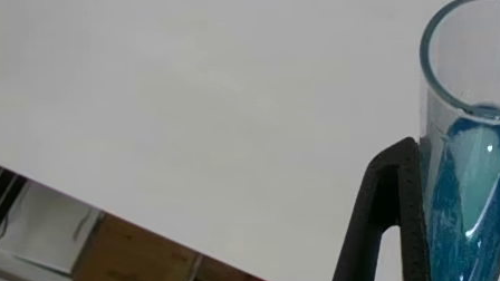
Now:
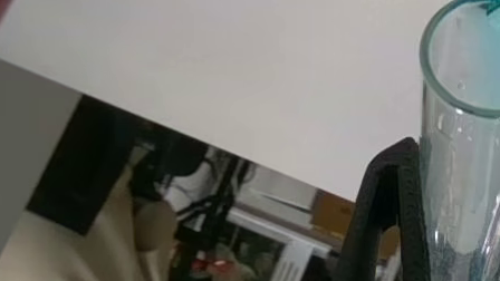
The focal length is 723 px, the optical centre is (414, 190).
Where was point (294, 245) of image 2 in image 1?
out of view
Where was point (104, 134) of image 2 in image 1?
out of view
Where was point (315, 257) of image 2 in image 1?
out of view
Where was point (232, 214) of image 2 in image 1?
out of view
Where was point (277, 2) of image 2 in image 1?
out of view
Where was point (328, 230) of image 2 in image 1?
out of view
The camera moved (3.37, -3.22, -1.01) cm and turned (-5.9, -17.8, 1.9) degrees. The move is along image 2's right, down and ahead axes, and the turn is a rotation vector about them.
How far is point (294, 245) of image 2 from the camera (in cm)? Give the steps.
In image 1: out of view, so can't triangulate
Depth ~ 303.7 cm
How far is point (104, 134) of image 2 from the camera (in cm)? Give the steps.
In image 1: out of view, so can't triangulate
Depth ~ 146.5 cm
